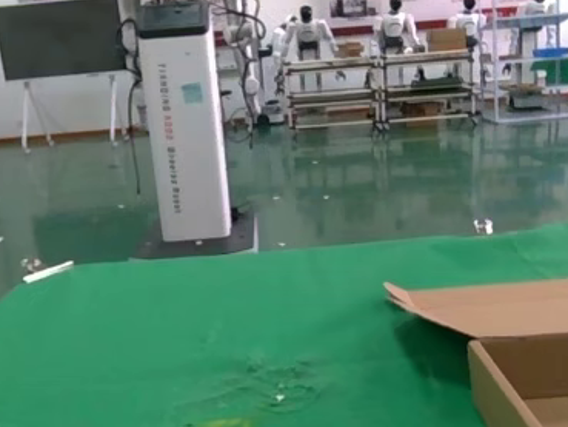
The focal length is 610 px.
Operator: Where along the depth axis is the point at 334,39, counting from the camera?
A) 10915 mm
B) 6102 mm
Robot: B
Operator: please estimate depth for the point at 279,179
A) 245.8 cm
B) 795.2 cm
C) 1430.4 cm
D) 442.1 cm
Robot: D
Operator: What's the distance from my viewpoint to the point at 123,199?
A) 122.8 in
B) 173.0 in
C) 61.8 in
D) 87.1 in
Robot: B
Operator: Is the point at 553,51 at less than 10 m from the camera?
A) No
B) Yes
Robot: B
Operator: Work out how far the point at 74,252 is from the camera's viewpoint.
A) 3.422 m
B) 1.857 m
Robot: A
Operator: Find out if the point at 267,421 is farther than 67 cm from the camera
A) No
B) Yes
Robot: A
